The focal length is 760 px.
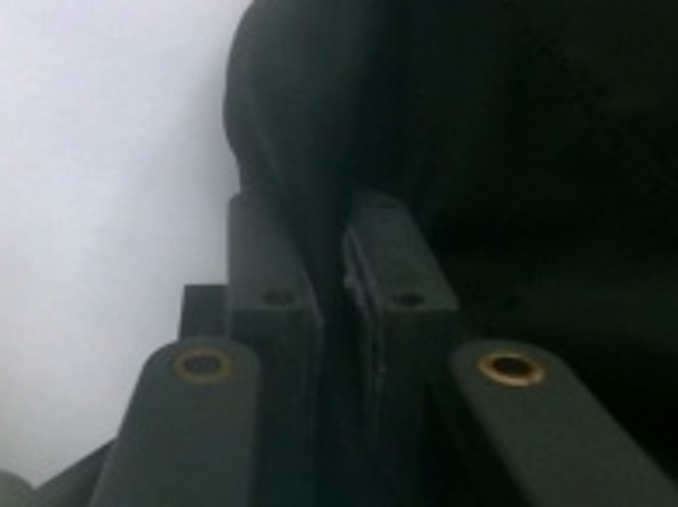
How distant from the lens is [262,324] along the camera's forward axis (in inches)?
3.05

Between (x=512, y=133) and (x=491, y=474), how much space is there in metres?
0.082

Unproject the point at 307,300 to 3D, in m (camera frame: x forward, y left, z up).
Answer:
(0.080, 0.003, -0.005)

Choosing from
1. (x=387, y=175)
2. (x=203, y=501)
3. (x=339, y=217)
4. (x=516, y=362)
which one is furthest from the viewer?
(x=387, y=175)

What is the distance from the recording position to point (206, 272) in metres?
0.114

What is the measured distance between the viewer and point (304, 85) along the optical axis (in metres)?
0.114

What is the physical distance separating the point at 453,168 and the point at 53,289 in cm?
6.8

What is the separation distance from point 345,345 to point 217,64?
0.214ft

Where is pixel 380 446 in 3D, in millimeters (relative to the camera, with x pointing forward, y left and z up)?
(83, -4, -20)

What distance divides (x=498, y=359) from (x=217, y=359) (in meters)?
0.027

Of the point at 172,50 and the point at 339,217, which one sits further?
the point at 172,50

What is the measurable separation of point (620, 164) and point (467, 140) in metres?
0.027

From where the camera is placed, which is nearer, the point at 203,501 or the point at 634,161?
the point at 203,501

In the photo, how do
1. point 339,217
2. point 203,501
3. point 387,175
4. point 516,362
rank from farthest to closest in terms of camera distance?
1. point 387,175
2. point 339,217
3. point 516,362
4. point 203,501

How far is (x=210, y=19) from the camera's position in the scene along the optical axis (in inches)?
5.55

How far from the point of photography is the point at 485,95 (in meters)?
0.136

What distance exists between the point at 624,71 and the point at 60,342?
11.2cm

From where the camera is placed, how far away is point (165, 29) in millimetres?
139

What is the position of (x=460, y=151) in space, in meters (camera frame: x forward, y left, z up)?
(0.130, -0.020, 0.017)

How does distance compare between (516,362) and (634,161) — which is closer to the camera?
(516,362)

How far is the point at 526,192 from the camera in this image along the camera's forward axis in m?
0.130

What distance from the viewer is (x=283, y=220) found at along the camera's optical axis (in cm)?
9.7

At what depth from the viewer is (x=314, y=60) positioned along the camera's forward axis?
11.8 centimetres
